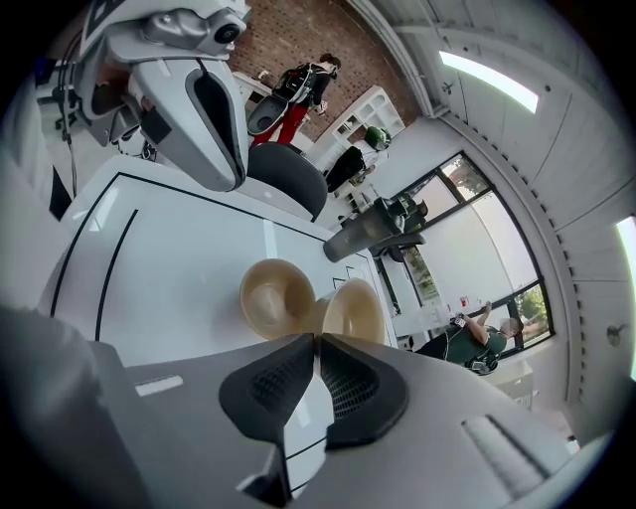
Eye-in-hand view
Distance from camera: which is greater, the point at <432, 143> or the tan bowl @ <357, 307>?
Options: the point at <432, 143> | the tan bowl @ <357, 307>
the point at <432, 143>
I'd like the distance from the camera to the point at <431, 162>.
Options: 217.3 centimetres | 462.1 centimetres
217.3 centimetres
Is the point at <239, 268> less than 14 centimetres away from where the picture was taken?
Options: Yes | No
No
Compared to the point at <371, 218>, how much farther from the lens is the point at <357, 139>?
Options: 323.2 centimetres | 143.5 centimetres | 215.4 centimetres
215.4 centimetres
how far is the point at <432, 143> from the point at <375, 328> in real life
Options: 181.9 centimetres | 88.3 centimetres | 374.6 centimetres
374.6 centimetres
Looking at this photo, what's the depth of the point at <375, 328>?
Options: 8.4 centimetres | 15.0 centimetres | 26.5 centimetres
15.0 centimetres
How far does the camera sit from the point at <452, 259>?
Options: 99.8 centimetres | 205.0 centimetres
205.0 centimetres
